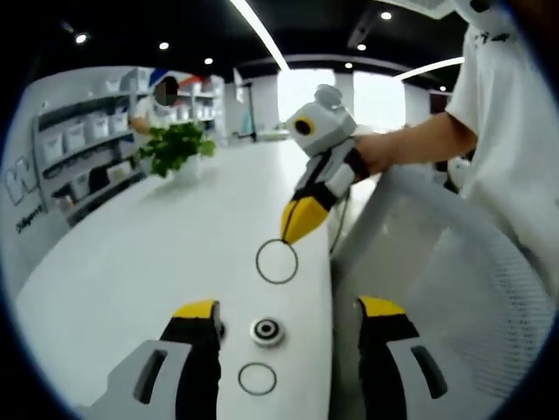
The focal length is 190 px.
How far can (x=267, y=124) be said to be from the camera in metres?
4.78

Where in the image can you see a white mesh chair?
(437, 263)

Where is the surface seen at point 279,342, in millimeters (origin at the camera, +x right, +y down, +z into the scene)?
(-6, 158, 191)

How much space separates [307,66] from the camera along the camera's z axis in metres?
3.88

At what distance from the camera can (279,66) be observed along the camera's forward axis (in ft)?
12.90

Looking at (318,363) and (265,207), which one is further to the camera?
(265,207)

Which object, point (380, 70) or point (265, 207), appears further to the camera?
point (380, 70)

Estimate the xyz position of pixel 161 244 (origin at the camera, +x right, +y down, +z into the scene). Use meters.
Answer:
(-0.298, 0.073, 0.376)

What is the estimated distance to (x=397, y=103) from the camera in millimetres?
3839

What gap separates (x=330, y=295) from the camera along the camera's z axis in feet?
0.83

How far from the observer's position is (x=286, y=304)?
0.803ft

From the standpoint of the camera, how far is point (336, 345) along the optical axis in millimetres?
198

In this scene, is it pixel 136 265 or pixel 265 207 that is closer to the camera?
pixel 136 265

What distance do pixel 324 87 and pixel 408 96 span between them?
5903 mm

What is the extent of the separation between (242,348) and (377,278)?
0.20 meters

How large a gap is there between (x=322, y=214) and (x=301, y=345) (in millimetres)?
160

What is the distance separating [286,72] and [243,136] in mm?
3770

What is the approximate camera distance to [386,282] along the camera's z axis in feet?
0.64
